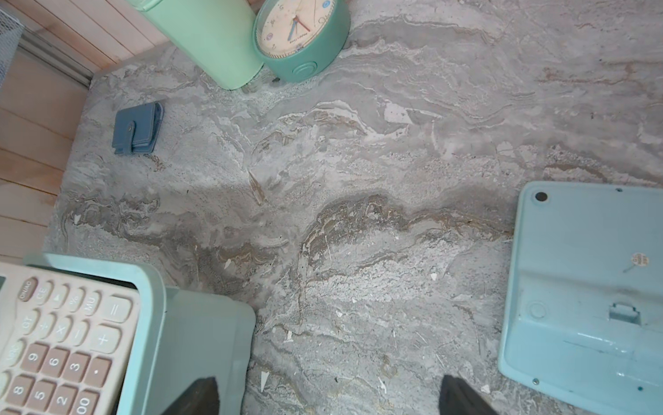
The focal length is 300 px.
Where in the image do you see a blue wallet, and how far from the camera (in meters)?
[136, 128], 0.513 meters

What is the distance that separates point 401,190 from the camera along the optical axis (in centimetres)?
29.7

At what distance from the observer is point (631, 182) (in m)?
0.224

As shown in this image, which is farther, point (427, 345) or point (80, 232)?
point (80, 232)

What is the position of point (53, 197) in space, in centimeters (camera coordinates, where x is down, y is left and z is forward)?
(-1.8, 60.6, 64.6)

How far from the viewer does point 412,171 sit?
0.980 ft

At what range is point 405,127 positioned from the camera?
31.6cm

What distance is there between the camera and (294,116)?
1.273ft

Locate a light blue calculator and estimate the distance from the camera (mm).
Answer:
(626, 311), 182 mm

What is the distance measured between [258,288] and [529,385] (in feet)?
0.861

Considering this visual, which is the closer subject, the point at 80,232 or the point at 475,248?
the point at 475,248

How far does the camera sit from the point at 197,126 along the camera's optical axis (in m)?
0.470

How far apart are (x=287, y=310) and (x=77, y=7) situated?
68.0 cm

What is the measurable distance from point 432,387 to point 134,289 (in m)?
0.248

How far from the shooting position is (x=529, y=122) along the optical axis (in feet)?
0.874

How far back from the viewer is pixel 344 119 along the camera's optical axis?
1.156 ft

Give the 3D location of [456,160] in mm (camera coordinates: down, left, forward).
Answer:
(-41, -118, 283)

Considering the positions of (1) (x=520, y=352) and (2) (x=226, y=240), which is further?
(2) (x=226, y=240)

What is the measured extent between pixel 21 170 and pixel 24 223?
0.099 meters
